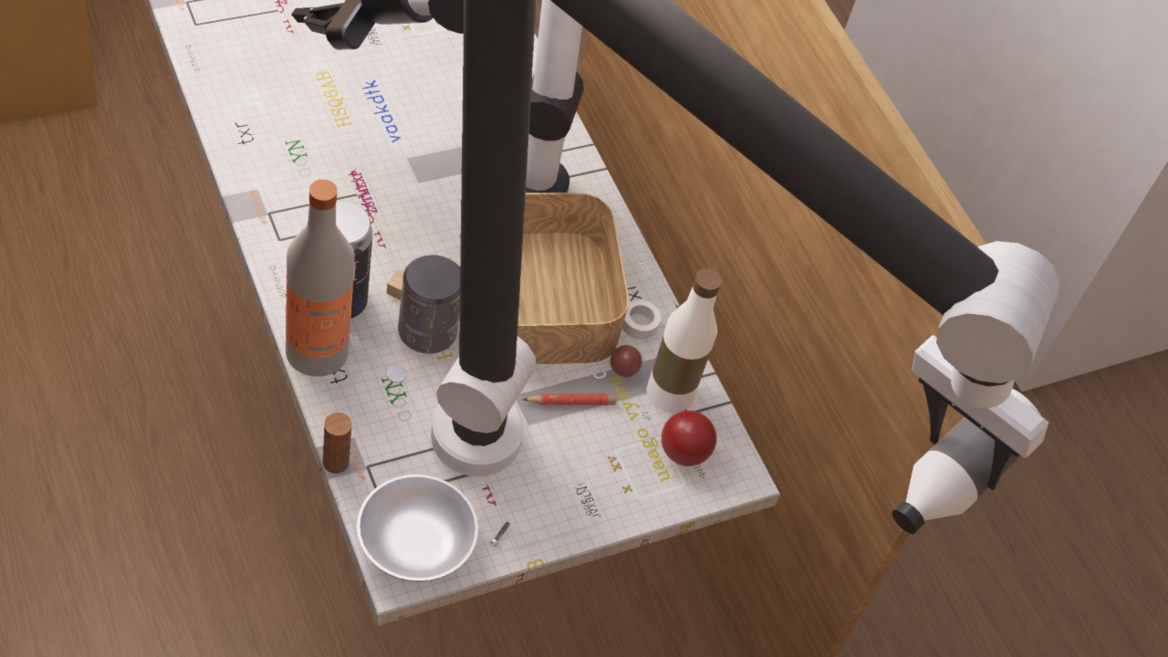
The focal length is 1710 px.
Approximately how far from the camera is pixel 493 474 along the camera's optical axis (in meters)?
2.004

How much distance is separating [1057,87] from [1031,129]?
4.56 inches

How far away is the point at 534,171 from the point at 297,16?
35.8 cm

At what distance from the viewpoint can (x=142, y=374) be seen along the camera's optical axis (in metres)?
3.045

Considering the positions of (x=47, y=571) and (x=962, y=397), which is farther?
(x=47, y=571)

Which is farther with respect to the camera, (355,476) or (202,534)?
(202,534)

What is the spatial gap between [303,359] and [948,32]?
1713 mm

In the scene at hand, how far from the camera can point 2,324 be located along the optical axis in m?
3.063

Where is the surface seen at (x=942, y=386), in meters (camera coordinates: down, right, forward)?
(0.054, 0.333, 1.588)

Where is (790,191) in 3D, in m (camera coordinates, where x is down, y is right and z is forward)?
(-0.116, 0.174, 1.441)

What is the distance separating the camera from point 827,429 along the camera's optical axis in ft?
7.951

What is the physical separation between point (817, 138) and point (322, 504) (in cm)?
172.0

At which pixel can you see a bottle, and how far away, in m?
(318, 288), 1.914 m

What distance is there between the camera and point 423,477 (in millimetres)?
1952

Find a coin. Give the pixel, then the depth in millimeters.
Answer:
[396, 373], 2071 millimeters

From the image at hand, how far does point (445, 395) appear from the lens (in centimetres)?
191.0

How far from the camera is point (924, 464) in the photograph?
1.663 metres

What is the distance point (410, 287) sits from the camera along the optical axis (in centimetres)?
201.6

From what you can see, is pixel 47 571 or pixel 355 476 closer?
pixel 355 476
